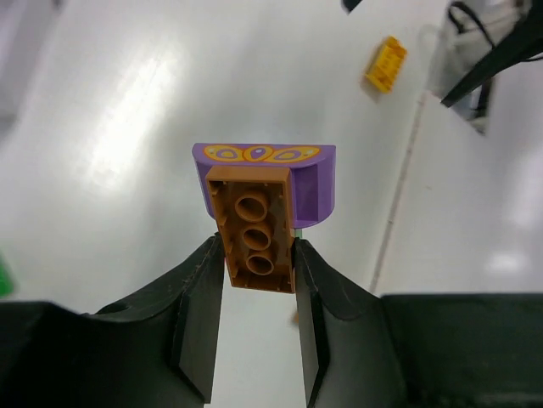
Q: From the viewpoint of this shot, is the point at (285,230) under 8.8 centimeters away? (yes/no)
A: No.
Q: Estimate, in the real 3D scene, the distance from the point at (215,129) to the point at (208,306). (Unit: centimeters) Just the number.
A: 21.5
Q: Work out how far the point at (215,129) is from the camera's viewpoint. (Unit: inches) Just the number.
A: 11.6
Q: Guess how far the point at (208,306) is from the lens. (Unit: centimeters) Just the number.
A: 10.7
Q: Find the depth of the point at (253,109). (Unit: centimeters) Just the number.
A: 31.3
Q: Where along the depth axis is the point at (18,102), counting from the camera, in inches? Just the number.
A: 8.9
